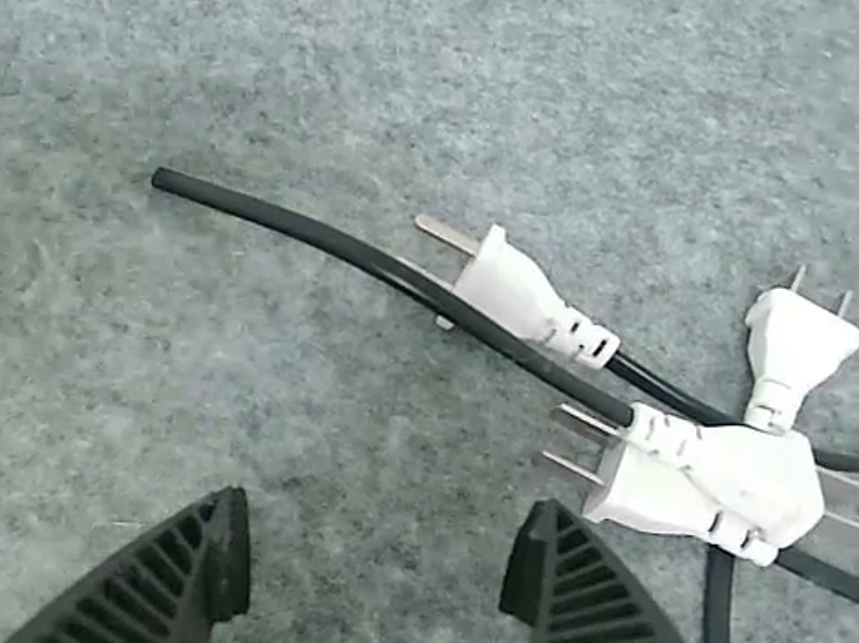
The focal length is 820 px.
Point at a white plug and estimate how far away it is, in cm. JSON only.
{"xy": [799, 342], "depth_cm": 19.4}
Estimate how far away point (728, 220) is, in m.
0.22
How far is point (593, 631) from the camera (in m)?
0.10
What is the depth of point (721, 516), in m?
0.17
